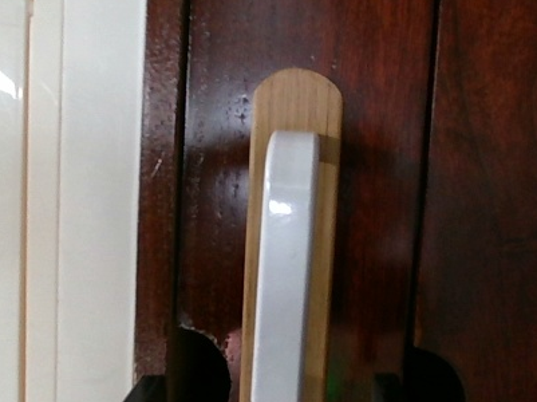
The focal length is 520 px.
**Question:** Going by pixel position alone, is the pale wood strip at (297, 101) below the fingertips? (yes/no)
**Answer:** No.

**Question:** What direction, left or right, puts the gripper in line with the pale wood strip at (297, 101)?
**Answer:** Right.

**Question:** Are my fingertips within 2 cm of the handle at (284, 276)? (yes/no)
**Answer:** No.

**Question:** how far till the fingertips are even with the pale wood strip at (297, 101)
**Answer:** 15 mm.

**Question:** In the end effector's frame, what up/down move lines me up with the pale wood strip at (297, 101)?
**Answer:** Up by 83 mm.

